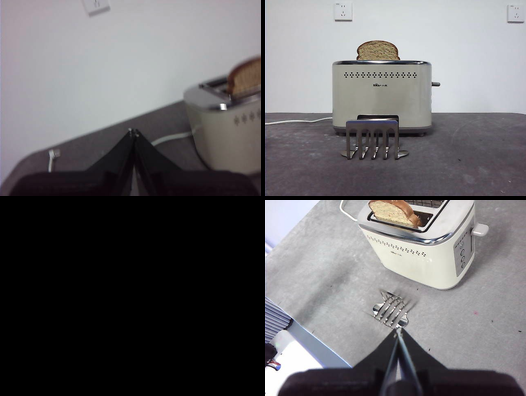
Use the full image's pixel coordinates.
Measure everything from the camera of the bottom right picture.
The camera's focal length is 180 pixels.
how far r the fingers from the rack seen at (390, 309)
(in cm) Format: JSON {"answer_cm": 37.2}
